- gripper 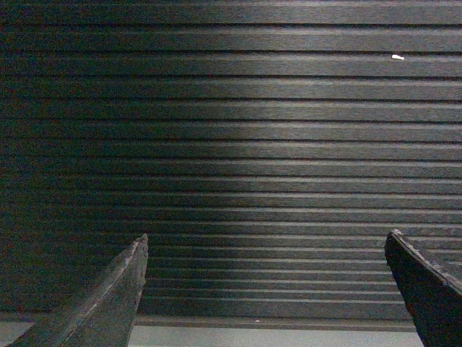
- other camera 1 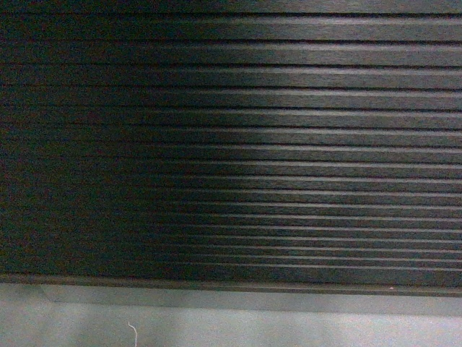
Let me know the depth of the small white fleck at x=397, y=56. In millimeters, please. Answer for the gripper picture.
277
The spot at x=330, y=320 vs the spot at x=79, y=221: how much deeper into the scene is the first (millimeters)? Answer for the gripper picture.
98
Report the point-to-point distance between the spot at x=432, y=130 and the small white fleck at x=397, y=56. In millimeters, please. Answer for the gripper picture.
88
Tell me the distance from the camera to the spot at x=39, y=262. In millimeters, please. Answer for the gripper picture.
415
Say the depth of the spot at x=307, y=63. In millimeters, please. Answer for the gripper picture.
275
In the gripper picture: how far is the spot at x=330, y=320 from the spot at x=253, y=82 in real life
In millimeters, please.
395
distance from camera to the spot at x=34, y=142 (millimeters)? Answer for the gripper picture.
320
